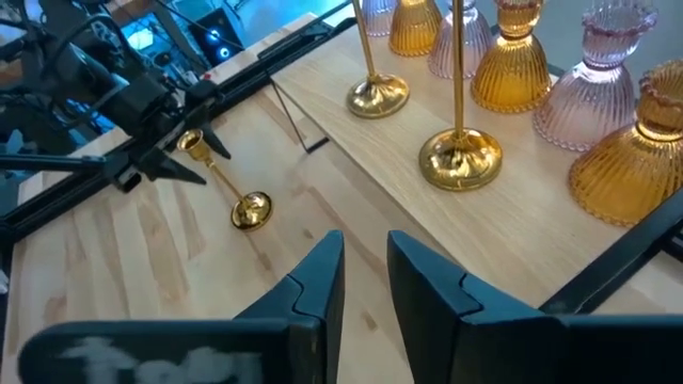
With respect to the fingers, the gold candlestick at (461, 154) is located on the right.
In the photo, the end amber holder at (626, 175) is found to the right of the gripper.
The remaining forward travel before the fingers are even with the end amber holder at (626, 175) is 4.3 inches.
